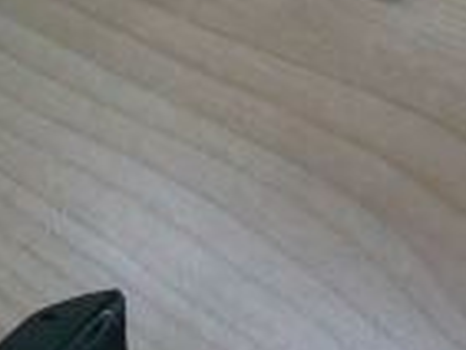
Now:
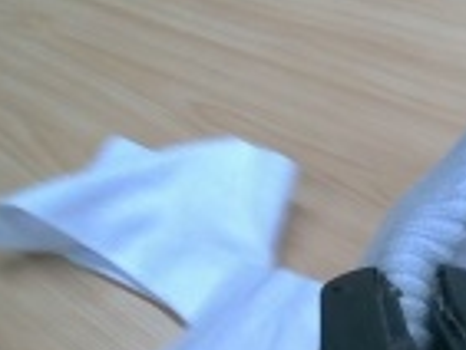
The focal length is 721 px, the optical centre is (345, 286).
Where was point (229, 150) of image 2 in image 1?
out of view
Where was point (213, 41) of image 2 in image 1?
out of view
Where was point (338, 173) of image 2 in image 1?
out of view
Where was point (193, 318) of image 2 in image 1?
out of view
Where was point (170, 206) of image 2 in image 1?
out of view
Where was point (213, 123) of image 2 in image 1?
out of view
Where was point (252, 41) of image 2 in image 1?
out of view
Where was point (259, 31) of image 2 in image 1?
out of view
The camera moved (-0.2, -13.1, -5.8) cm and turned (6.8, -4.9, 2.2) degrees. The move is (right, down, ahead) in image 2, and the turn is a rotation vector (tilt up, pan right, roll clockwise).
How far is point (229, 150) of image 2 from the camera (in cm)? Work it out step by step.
Match in image 1: out of view, so can't triangulate
Depth by eye ≈ 31.9 cm
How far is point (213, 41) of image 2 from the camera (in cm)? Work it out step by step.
Match in image 1: out of view, so can't triangulate
Depth by eye ≈ 40.9 cm
